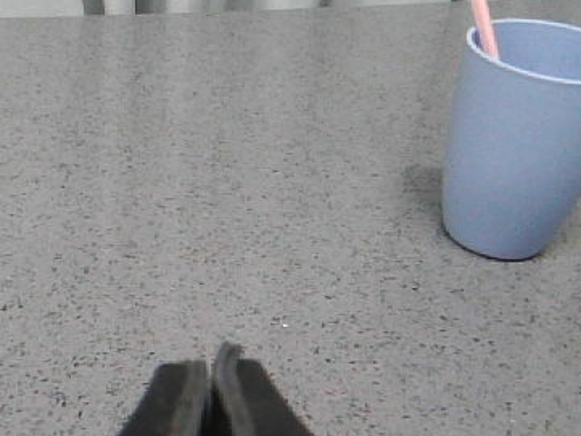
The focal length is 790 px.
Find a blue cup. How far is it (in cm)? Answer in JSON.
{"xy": [536, 111], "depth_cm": 34.8}
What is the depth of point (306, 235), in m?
0.417
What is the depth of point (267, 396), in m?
0.104
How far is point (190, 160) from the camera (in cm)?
47.8
